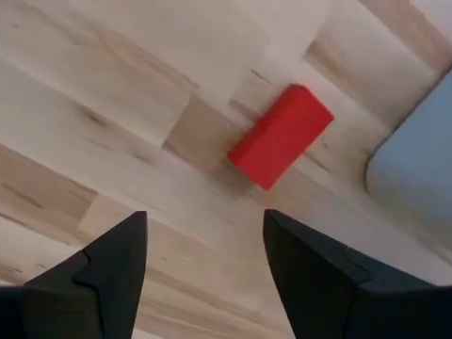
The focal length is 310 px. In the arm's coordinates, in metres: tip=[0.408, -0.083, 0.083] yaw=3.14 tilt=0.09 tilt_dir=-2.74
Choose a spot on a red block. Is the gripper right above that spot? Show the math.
Red block: pixel (279, 135)
Spot straight below the gripper: (186, 154)
Offset right in the image ≈ 0.054 m
Offset up in the image ≈ 0.015 m
Image right, in the arm's axes = (cos(yaw), sin(yaw)) = (cos(3.14), sin(3.14)) = (-1.000, 0.002)
Image up, in the arm's axes = (-sin(yaw), cos(yaw)) = (-0.002, -1.000)
Move = offset right * image right + offset up * image up = 0.054 * (-1.000, 0.002) + 0.015 * (-0.002, -1.000) = (-0.054, -0.015) m
Target = tip + move = (0.408, -0.083) + (-0.054, -0.015) = (0.354, -0.098) m
Length of the move = sqrt((-0.054)^2 + (-0.015)^2) = 0.056 m
Lined up (within 0.02 m)? 0.056 >= 0.02, so no
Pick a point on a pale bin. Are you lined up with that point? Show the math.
Pale bin: pixel (428, 169)
Spot straight below the gripper: (186, 154)
Offset right in the image ≈ 0.132 m
Offset up in the image ≈ -0.001 m
Image right, in the arm's axes = (cos(yaw), sin(yaw)) = (cos(3.14), sin(3.14)) = (-1.000, 0.002)
Image up, in the arm's axes = (-sin(yaw), cos(yaw)) = (-0.002, -1.000)
Move = offset right * image right + offset up * image up = 0.132 * (-1.000, 0.002) + (-0.001) * (-0.002, -1.000) = (-0.132, 0.001) m
Target = tip + move = (0.408, -0.083) + (-0.132, 0.001) = (0.276, -0.082) m
Length of the move = sqrt((-0.132)^2 + 0.001^2) = 0.132 m
Lined up (within 0.02 m)? 0.132 >= 0.02, so no
